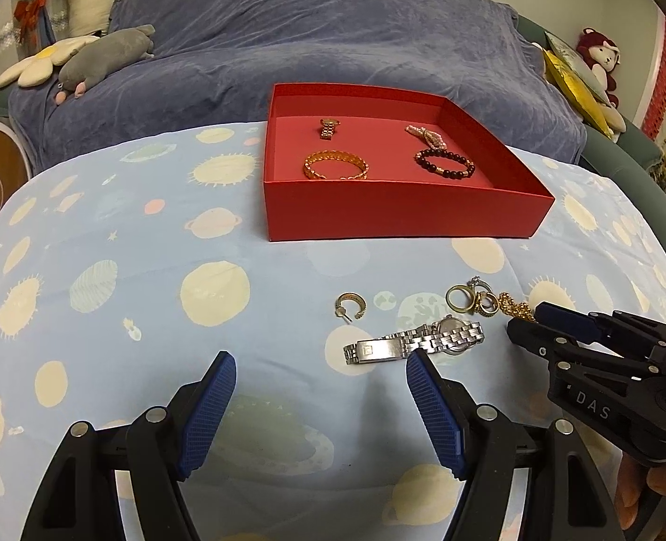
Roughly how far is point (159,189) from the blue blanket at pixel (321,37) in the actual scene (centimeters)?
99.1 centimeters
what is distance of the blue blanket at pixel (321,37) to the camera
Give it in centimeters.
82.0 centimeters
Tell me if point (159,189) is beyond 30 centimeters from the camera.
No
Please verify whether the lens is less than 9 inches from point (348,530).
Yes
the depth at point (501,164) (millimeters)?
259 millimeters
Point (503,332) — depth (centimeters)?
16.9 centimeters
